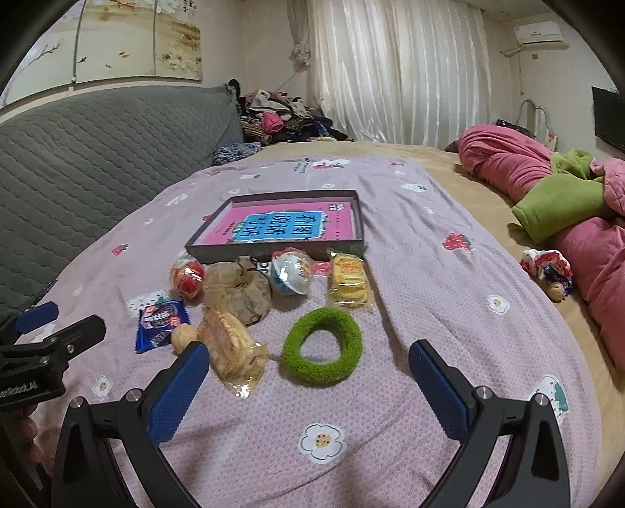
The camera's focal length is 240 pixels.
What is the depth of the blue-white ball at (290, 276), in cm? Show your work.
Actual size ≈ 5.6 cm
Edge pixels: (290, 248), (290, 295)
Size in the image = 295 - 248 = 47 px
Distance from the camera = focal length × actual size / size in the image = 240 × 5.6 / 47 = 28.6 cm
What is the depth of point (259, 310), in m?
0.254
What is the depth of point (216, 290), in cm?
25.7
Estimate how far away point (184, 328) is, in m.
0.226
